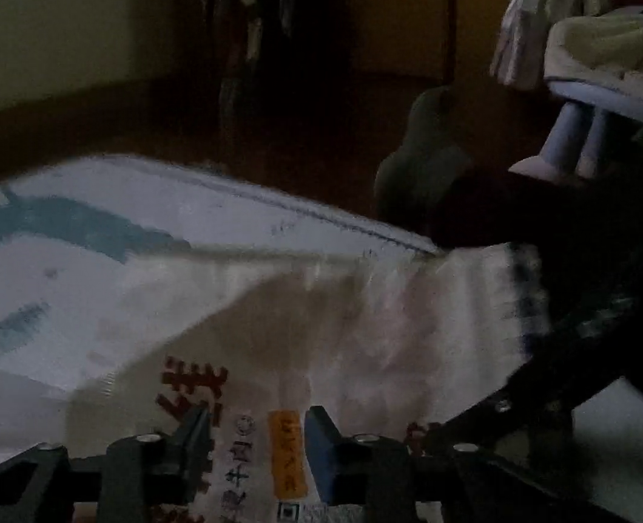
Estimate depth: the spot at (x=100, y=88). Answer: 1380 mm.
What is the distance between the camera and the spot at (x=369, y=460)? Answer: 96 mm.
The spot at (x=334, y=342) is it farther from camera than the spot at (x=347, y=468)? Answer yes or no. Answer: Yes.
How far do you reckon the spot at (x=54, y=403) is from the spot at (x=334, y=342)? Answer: 175 mm.
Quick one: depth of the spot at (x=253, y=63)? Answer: 1202 mm.
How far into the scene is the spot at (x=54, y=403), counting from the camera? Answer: 232 mm.
